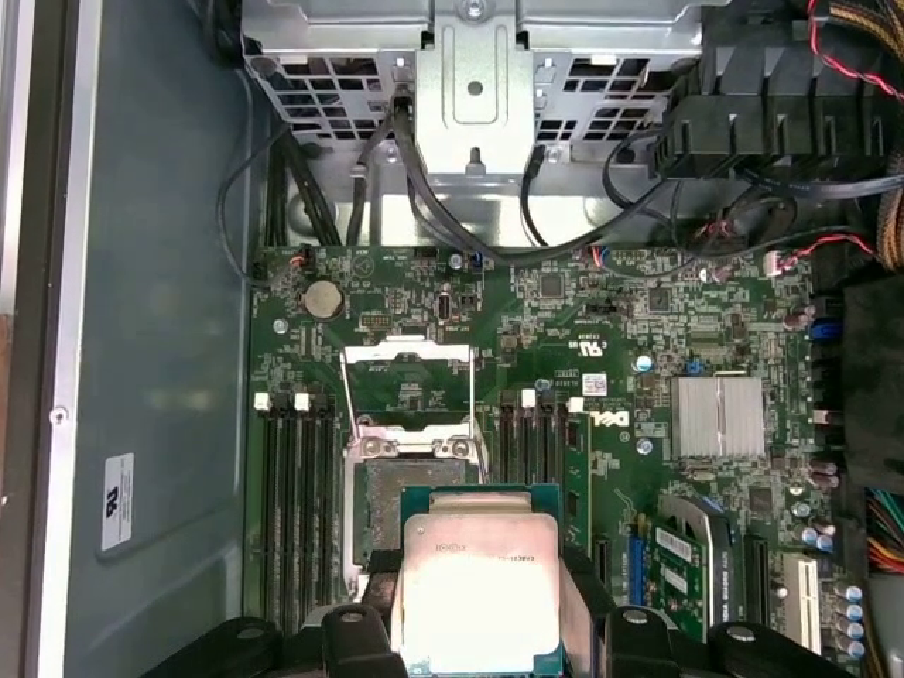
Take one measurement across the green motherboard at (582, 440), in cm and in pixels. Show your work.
Actual size ~ 29.9 cm
Edge pixels: (249, 435), (813, 445)
Size in pixels = sqrt((813 - 249)**2 + (445 - 435)**2) = 564 px
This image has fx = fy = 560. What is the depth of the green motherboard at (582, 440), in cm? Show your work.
Distance from the camera = focal length * actual size / size in pixels = 560 * 29.9 / 564 = 29.7 cm
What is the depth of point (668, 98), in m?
0.266
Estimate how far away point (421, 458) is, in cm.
29.3
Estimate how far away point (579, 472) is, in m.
0.274
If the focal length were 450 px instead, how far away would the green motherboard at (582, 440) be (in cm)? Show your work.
Distance from the camera = focal length * actual size / size in pixels = 450 * 29.9 / 564 = 23.9 cm
